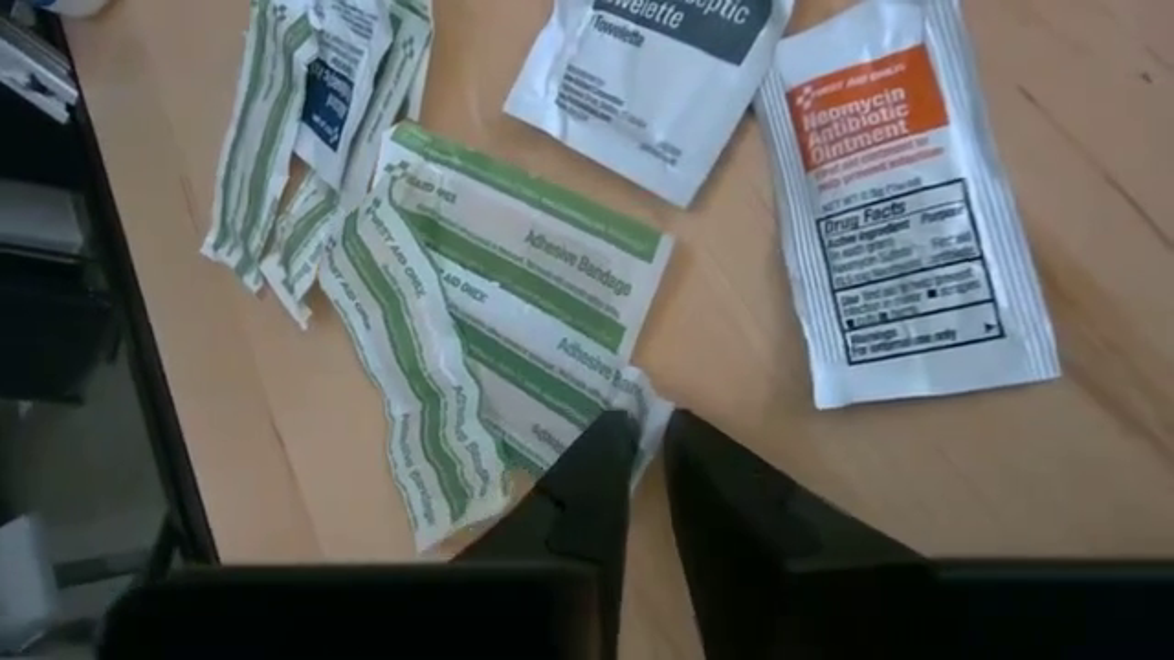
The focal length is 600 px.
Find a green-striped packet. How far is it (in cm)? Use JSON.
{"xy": [380, 285], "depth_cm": 14.5}
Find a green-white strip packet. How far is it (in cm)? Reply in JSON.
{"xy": [279, 39], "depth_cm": 16.1}
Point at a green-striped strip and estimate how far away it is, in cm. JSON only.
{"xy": [593, 219], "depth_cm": 11.7}
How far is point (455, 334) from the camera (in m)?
0.13
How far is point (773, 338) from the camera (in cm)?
10.1
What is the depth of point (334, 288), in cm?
15.4
